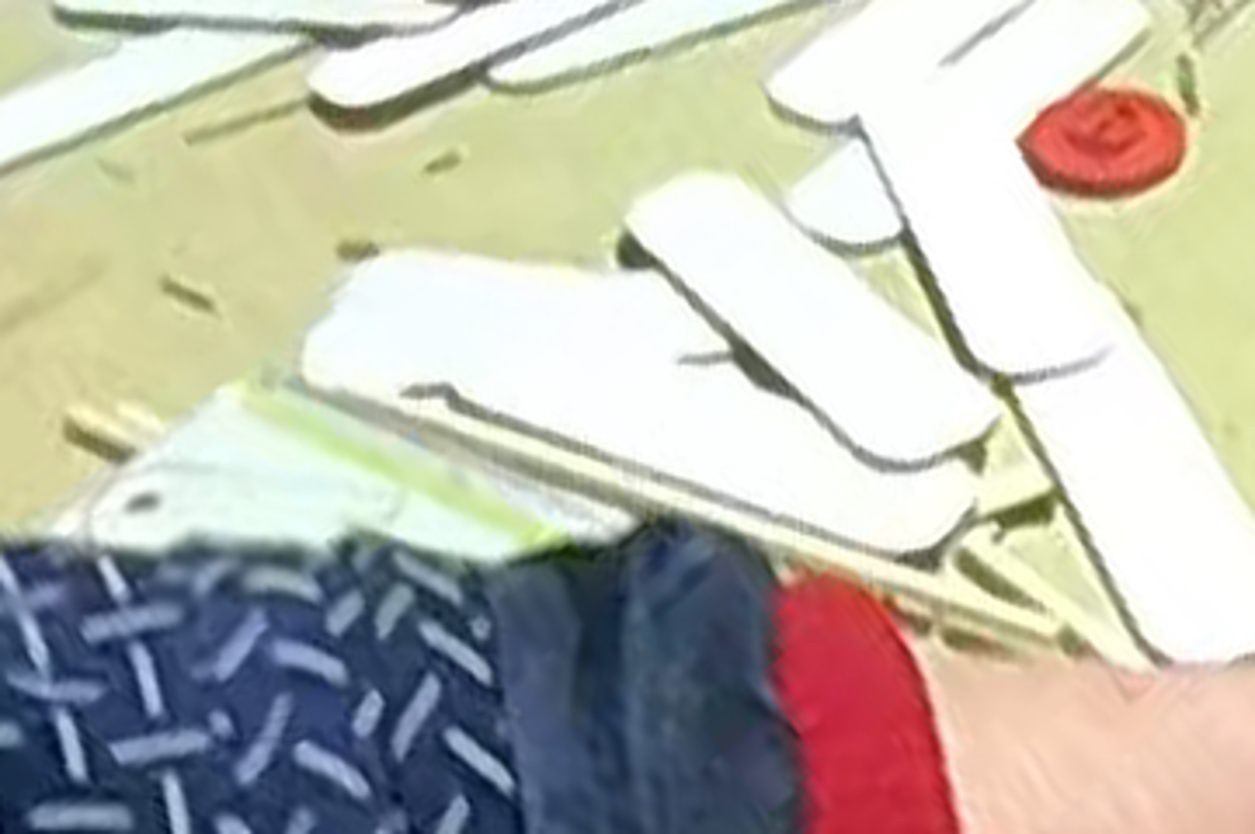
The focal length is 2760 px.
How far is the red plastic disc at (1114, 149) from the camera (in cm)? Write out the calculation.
Endpoints: (1018, 142), (1189, 142)
Actual span ≈ 3.6 cm
Span in pixels = 1189 - 1018 = 171 px
Depth = focal length * actual span / span in pixels = 2760 * 3.6 / 171 = 58.1 cm
